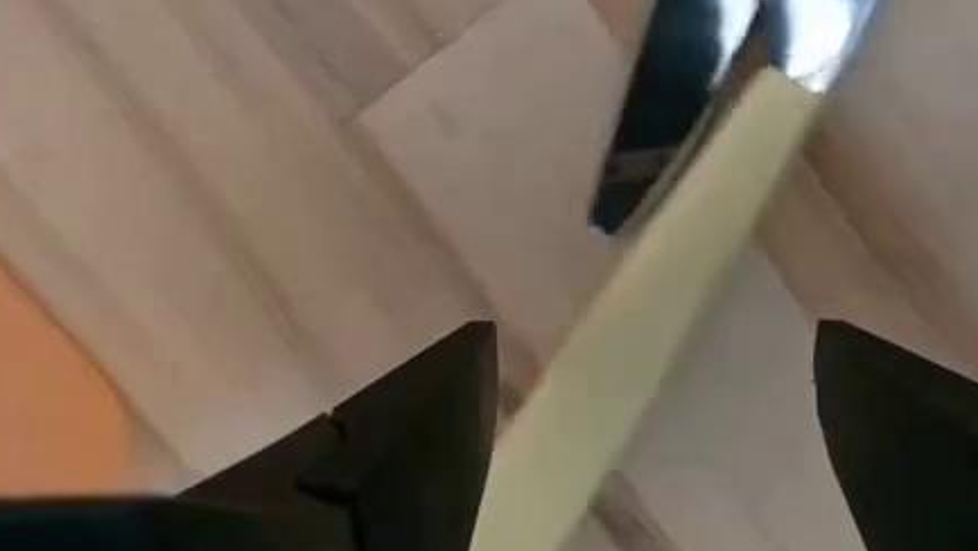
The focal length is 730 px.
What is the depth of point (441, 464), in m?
0.080
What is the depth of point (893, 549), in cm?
8.3
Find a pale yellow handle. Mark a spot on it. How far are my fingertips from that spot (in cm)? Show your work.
Where the fingertips would meet: at (660, 361), depth ≈ 11.0 cm
Pale yellow handle: at (559, 448), depth ≈ 12.4 cm
Ahead = object depth - fingertip depth = 12.4 - 11.0 = 1.4 cm
Right of the fingertips ≈ -1.6 cm
Down from the fingertips ≈ 1.7 cm
Distance = √(ahead² + right² + down²) = √(1.4² + (-1.6)² + 1.7²) = 2.7 cm
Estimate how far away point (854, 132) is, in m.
0.114
